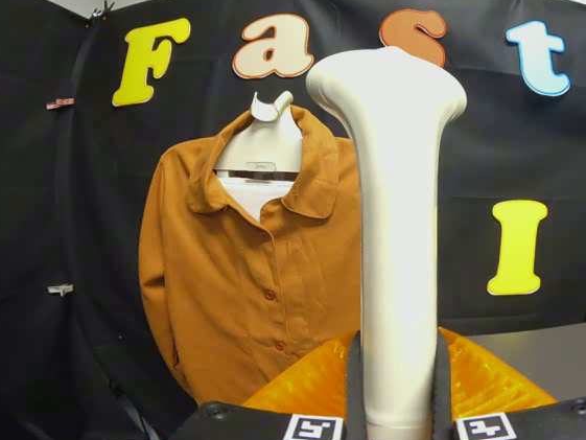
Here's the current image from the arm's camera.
Find how much deeper the spot at pixel <469, 130> is than the spot at pixel <370, 130> in this image. 63.4 centimetres
Find how much deeper the spot at pixel <299, 308> is than the white garment steamer at pixel <397, 234> in this image. 36.4 centimetres
Find how much deeper the brown button-up shirt at pixel <243, 265> is than the spot at pixel <381, 417> in this image. 39.7 centimetres
Find how much deeper the spot at pixel <351, 166> is than the spot at pixel <419, 272> in this image. 35.0 centimetres
